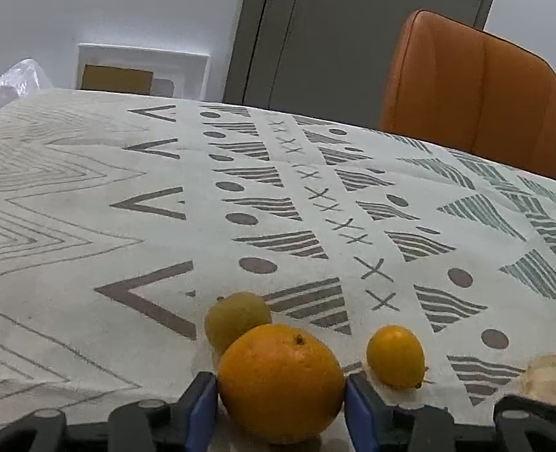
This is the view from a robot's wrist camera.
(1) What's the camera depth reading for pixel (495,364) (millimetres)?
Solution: 214 millimetres
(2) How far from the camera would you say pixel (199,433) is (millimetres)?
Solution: 111 millimetres
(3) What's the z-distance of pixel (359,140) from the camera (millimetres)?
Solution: 454 millimetres
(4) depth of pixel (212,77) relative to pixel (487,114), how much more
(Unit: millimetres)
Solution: 798 millimetres
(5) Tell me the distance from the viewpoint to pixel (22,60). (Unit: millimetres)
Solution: 1433 millimetres
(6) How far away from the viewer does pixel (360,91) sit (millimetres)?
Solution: 1683 millimetres
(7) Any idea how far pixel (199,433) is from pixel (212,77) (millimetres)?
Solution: 1599 millimetres
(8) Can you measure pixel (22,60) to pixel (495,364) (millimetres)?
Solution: 1716 millimetres
